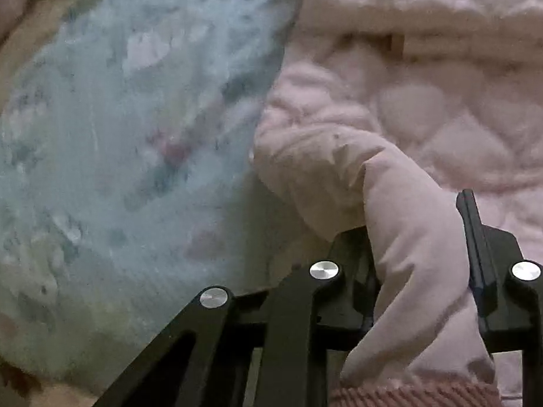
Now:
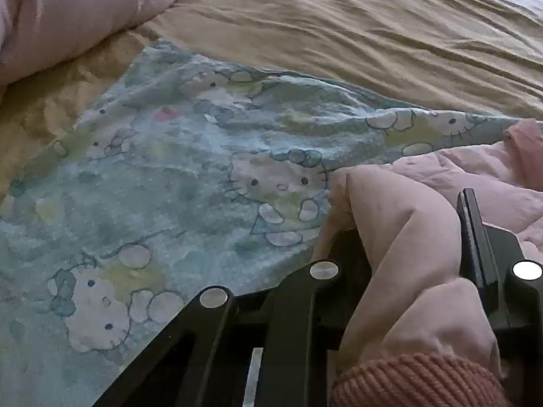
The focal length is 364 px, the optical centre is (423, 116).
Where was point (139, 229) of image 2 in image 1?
[176, 3]
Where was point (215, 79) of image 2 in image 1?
out of view
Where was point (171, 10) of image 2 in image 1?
out of view
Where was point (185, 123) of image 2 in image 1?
out of view
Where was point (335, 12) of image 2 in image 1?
out of view
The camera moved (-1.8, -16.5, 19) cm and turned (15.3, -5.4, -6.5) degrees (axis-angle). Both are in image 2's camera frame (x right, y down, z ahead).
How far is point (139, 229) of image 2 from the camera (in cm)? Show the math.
In image 1: (176, 3)
Lens distortion: too large to triangulate
Depth ~ 22.6 cm
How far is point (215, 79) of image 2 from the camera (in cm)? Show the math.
In image 1: out of view, so can't triangulate
Depth ~ 38.5 cm
